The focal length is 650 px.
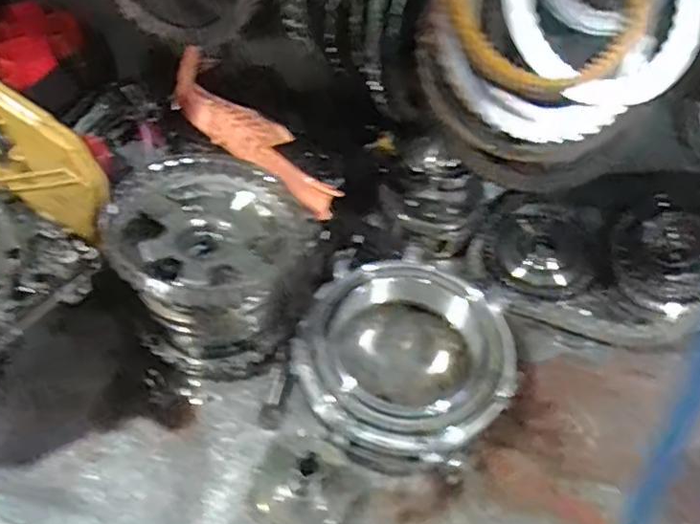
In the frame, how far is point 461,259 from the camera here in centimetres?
88.0

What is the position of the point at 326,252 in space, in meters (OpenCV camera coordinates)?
(-0.030, -0.013, 0.862)

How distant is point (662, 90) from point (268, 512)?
1.746ft

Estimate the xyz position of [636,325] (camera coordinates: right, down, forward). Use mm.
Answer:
(343, 77, 760)

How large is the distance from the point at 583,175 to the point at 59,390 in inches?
23.87

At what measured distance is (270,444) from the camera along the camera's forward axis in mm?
686

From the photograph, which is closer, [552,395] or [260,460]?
[260,460]

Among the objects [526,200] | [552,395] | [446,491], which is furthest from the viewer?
[526,200]

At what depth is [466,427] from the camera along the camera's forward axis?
654 mm

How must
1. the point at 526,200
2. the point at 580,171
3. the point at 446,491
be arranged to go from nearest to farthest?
the point at 580,171 < the point at 446,491 < the point at 526,200

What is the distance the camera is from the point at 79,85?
1095 millimetres

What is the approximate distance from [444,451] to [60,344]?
1.475 feet

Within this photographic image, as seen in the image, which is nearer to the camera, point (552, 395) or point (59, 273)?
point (59, 273)

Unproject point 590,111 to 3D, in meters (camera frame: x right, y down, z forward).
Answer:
(0.208, -0.130, 0.542)

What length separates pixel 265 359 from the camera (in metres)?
0.740

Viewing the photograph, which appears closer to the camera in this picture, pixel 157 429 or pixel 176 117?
pixel 157 429

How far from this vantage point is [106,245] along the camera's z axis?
0.710 m

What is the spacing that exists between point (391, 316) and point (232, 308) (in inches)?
8.53

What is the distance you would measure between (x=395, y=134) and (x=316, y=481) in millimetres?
479

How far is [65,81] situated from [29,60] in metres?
0.058

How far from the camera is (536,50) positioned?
517 mm

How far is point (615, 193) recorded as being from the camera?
0.864 meters

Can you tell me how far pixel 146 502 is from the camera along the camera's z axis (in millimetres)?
658
